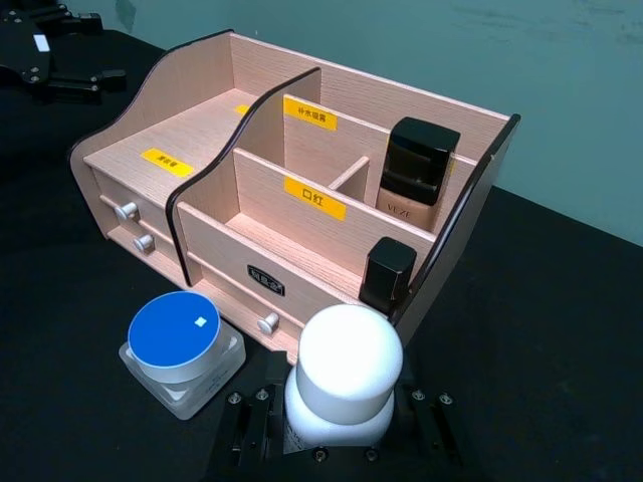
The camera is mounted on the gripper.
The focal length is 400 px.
The white cap located at column 349, row 364 width?
=> 1.3 in
need width of the small round blue-lidded jar
=> 2.0 in
Figure out whether the small round blue-lidded jar or the white cap located at column 349, row 364 is nearer the camera.
=> The white cap
What's the length of the vector from the small round blue-lidded jar located at column 173, row 333 to the white cap located at column 349, row 364?
=> 5.8 in
